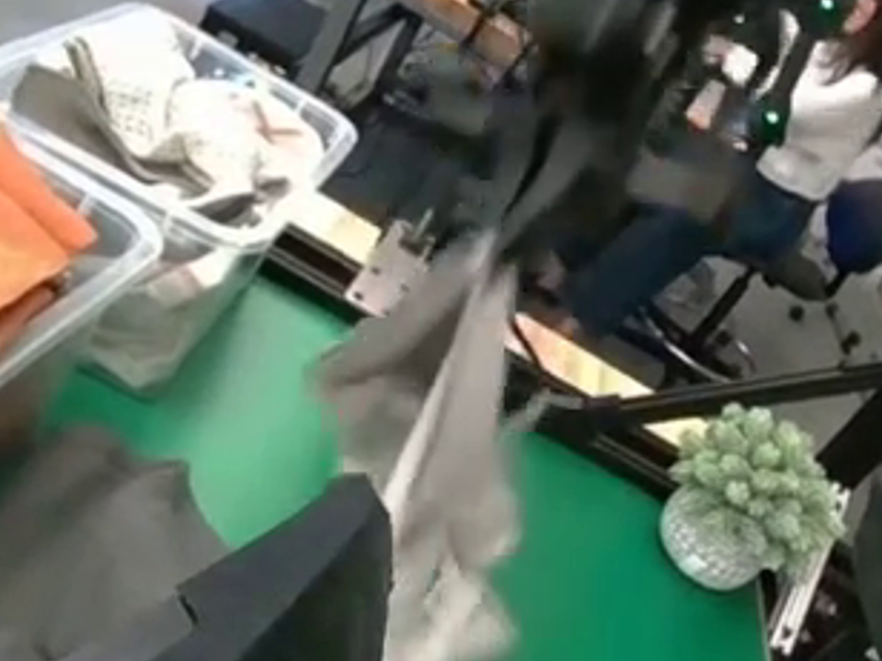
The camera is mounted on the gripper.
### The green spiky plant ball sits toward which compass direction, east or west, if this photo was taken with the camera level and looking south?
west

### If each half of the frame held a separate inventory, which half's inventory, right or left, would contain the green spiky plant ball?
right

